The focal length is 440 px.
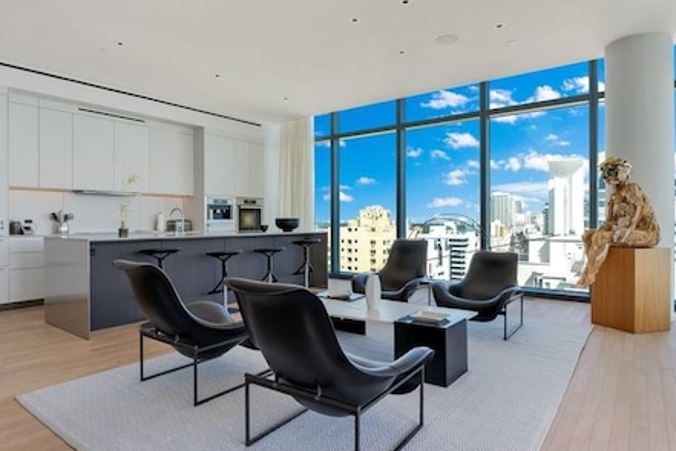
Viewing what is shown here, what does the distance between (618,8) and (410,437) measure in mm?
4336

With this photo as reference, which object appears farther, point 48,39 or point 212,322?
point 48,39

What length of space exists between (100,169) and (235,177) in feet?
8.14

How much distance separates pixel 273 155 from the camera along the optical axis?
896 centimetres

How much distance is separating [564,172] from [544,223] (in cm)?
74

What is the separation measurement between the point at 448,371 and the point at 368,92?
192 inches

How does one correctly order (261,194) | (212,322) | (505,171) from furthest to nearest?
1. (261,194)
2. (505,171)
3. (212,322)

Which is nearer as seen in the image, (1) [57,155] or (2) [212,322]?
(2) [212,322]

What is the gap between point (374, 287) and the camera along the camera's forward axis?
3640 mm

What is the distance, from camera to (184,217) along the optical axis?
7785 mm

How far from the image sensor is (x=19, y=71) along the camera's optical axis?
5.31 metres

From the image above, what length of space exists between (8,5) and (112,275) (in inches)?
104

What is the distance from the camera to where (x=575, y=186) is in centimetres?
625

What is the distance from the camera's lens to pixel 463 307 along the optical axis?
13.9 feet

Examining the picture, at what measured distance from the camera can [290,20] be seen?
4307 millimetres

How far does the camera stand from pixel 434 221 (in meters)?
7.41

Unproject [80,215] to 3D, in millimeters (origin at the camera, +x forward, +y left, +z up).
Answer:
(6344, 3863, 152)

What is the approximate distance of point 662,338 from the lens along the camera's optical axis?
14.6 ft

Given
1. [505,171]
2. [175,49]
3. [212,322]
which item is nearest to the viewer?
[212,322]

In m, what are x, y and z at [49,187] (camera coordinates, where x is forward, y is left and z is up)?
(5.75, 3.94, 0.51)

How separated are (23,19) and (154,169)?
320cm

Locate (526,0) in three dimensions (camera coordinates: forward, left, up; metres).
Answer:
(4.10, -1.66, 2.01)

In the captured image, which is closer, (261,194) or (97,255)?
(97,255)
